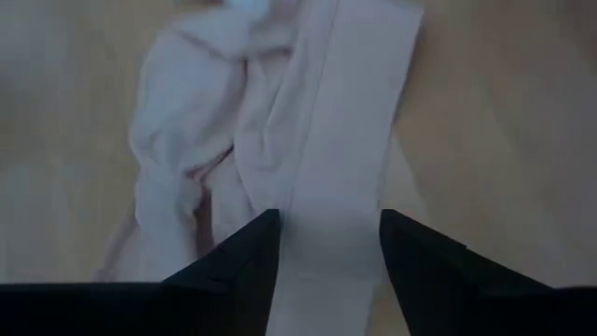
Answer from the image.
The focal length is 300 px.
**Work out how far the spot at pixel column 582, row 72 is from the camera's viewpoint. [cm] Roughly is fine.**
Approximately 13 centimeters

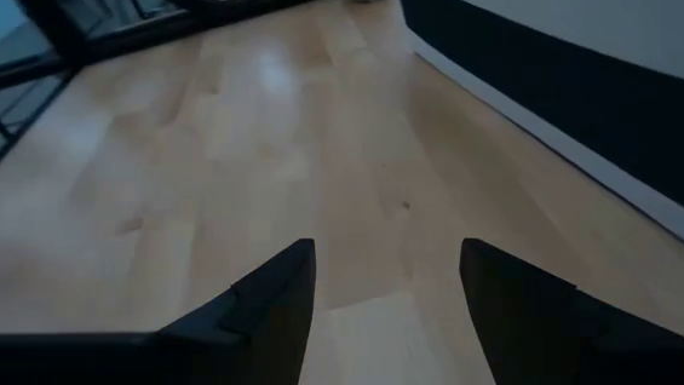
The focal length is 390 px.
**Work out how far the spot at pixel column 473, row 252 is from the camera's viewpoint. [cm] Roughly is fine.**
Approximately 10 centimeters

